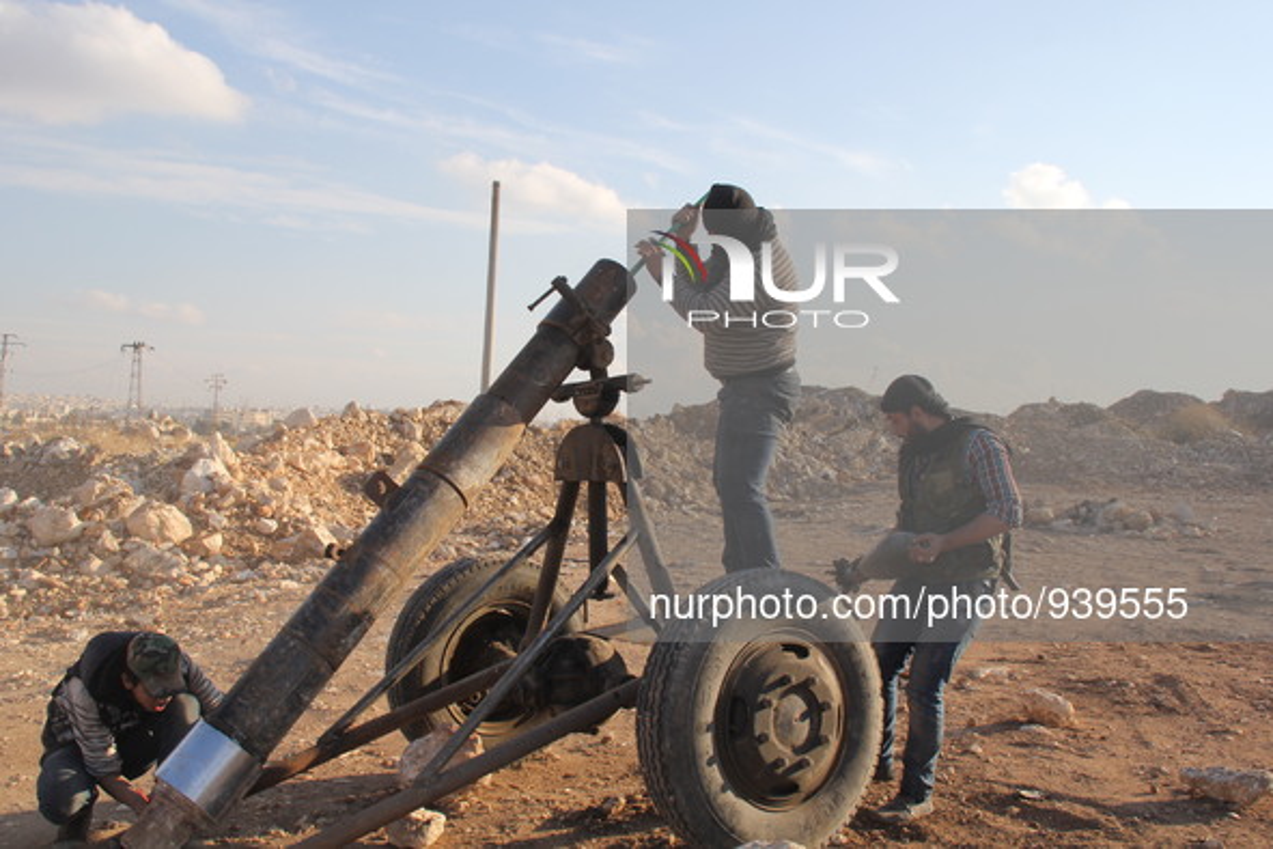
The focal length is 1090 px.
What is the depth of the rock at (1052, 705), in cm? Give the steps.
Endpoints: (1020, 701), (1076, 716)
Physical span ≈ 29.1 cm
Apparent span = sqrt((1076 - 1020)^2 + (716 - 701)^2) = 58 px
Distance from the camera = focal length * physical span / apparent span = 1090 * 29.1 / 58 = 546.9 cm
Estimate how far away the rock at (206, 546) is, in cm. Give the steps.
Endpoints: (184, 545), (224, 545)
Physical span ≈ 39.5 cm
Apparent span = 224 - 184 = 40 px
Distance from the camera = focal length * physical span / apparent span = 1090 * 39.5 / 40 = 1076.4 cm
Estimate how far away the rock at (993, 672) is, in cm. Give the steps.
Endpoints: (970, 672), (1011, 672)
Physical span ≈ 23.8 cm
Apparent span = 1011 - 970 = 41 px
Distance from the camera = focal length * physical span / apparent span = 1090 * 23.8 / 41 = 632.7 cm
